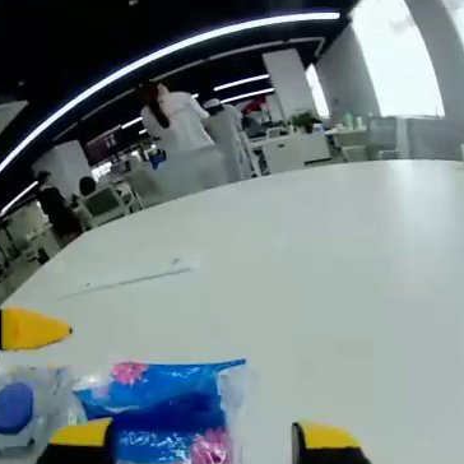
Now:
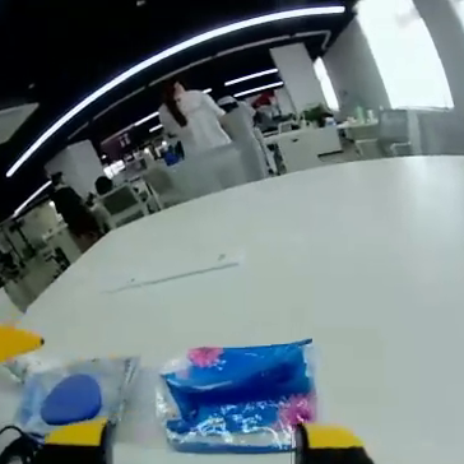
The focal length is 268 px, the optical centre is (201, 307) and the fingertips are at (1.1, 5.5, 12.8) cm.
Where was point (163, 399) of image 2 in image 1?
[76, 418]
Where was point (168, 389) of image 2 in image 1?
[82, 407]
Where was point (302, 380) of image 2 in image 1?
[218, 412]
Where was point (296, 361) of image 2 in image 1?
[208, 391]
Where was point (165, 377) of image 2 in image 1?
[78, 394]
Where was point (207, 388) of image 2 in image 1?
[117, 410]
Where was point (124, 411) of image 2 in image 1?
[46, 425]
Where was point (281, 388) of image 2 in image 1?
[197, 418]
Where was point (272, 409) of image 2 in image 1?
[185, 442]
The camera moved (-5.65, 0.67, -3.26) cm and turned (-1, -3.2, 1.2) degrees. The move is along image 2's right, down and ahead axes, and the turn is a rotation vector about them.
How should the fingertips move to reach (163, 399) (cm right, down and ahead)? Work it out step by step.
Match in image 1: (76, 418)
Lens distortion: too large to triangulate
Depth by eye ≈ 22.9 cm
Right of the camera ≈ -3.4 cm
Down from the camera ≈ 8.3 cm
Offset = (right, down, depth) − fingertips = (-3.4, 8.3, 22.9) − (1.1, 5.5, 12.8) = (-4.5, 2.8, 10.1) cm
Between the fingers? no
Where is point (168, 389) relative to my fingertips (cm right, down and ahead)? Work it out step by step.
Match in image 1: (82, 407)
Lens distortion: too large to triangulate
Depth by eye ≈ 23.5 cm
Right of the camera ≈ -3.0 cm
Down from the camera ≈ 7.4 cm
Offset = (right, down, depth) − fingertips = (-3.0, 7.4, 23.5) − (1.1, 5.5, 12.8) = (-4.1, 1.9, 10.7) cm
Between the fingers? no
